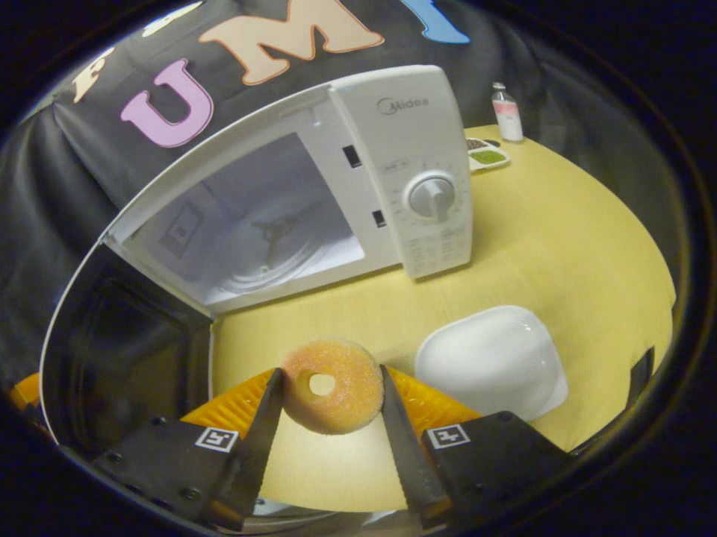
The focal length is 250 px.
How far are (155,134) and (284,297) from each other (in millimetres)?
647

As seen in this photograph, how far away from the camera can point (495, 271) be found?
10.68 inches

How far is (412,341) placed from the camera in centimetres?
25.4

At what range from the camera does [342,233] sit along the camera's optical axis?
0.33 metres

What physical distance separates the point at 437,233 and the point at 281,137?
0.571 feet

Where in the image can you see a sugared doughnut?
(333, 385)

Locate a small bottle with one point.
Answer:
[507,113]

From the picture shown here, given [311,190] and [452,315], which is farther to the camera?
[311,190]

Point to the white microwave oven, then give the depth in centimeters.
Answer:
[402,164], 16.3 centimeters

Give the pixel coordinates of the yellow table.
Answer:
[543, 246]

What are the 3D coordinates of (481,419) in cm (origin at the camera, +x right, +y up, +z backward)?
(5.1, -6.5, -6.5)

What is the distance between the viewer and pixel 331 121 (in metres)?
0.15

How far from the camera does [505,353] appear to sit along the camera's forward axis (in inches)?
7.89

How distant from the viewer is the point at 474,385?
7.61 inches

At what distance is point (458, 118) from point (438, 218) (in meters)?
0.10

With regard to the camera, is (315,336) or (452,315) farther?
(315,336)

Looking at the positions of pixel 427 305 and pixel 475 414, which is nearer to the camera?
pixel 475 414

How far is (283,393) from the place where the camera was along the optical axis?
4.73 inches

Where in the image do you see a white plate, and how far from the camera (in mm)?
(491, 362), 202 mm

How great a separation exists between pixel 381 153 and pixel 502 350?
0.24m

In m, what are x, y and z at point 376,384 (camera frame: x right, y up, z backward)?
(0.012, -0.074, -0.120)

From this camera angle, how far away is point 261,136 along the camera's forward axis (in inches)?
5.97
